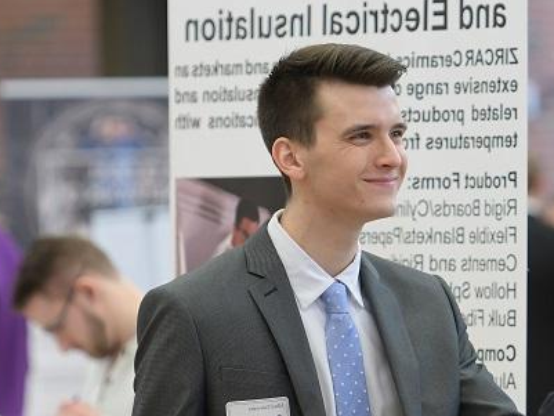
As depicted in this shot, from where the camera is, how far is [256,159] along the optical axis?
626 cm

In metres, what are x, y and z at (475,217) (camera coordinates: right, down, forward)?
(0.41, 0.02, 5.86)

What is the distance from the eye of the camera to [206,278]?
4.30 metres

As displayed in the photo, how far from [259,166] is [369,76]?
1861 mm

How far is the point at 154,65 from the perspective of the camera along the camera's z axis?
16394mm

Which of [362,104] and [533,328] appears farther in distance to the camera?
[533,328]

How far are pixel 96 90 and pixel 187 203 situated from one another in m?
6.82

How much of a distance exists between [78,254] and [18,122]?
6.19 m

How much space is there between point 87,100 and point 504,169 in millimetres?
7471

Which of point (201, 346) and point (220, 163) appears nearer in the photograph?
point (201, 346)

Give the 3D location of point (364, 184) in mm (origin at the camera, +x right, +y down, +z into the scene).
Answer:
(133, -36, 4336)

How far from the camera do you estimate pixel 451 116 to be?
5876mm

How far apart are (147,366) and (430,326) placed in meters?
0.51

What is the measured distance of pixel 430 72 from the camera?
19.3 ft

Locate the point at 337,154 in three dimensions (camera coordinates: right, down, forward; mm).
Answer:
(93, -83, 4364)

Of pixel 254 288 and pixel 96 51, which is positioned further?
pixel 96 51

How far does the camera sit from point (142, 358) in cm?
424

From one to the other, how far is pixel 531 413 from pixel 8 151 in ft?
14.0

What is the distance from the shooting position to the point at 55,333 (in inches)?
277

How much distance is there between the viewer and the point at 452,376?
4.43 metres

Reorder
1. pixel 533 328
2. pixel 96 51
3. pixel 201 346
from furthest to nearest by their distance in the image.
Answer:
pixel 96 51
pixel 533 328
pixel 201 346

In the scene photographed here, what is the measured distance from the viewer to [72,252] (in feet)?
23.1

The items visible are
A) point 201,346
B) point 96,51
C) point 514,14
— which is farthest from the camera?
point 96,51
